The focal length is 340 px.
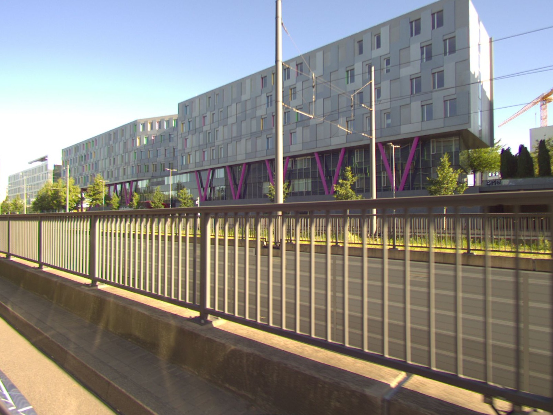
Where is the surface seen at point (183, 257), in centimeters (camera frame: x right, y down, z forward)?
(-453, 234, 1663)

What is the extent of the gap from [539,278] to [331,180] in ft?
157

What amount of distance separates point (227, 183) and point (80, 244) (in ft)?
212

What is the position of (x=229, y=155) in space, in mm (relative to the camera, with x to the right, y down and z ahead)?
(-9384, -10186, 68712)

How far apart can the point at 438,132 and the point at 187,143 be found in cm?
5371

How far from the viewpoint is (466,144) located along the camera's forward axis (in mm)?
49549

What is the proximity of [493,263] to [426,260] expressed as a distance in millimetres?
1584

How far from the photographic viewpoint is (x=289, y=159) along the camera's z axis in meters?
59.9

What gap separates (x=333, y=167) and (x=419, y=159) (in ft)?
43.0

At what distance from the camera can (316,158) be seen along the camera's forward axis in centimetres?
5531

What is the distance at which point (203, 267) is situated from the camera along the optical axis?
1546 cm

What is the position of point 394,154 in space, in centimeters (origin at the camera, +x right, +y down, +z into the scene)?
(1797, -782, 5297)

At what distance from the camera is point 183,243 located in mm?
16846

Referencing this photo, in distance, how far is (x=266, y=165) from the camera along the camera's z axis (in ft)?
205

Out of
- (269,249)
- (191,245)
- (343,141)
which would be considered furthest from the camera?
(343,141)

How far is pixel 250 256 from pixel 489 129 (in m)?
52.5

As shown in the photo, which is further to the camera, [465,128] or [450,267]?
[465,128]

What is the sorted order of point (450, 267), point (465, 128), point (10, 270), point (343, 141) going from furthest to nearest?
point (343, 141) > point (465, 128) > point (450, 267) > point (10, 270)

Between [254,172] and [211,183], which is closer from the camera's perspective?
[254,172]

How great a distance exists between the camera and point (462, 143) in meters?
48.0

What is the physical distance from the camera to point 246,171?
67199 millimetres

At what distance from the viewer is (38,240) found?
6179 millimetres

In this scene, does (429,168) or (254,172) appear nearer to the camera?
(429,168)
